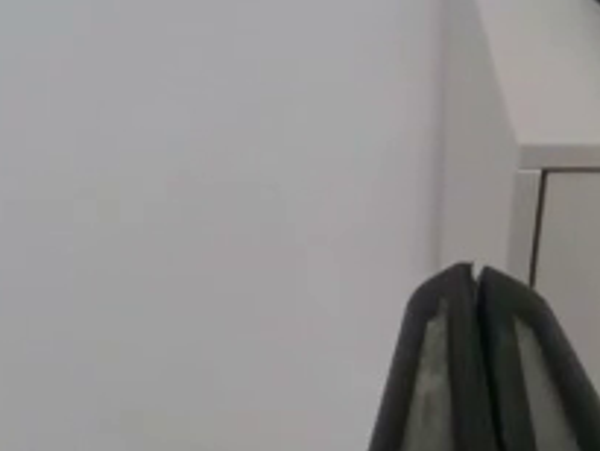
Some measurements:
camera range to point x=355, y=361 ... 62.6 cm
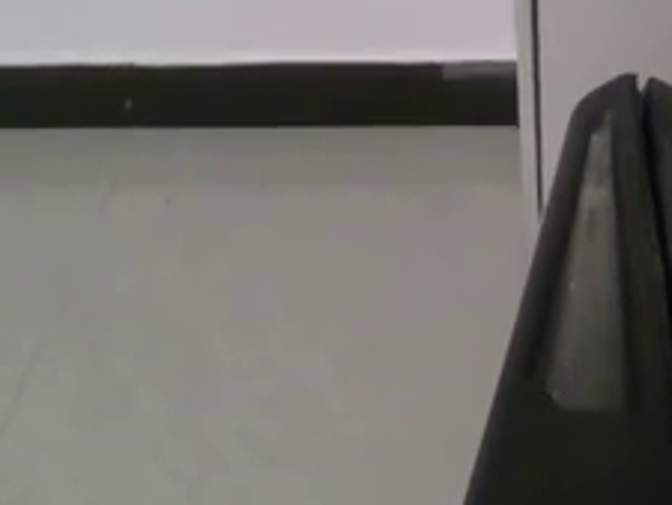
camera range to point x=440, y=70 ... 73.9 cm
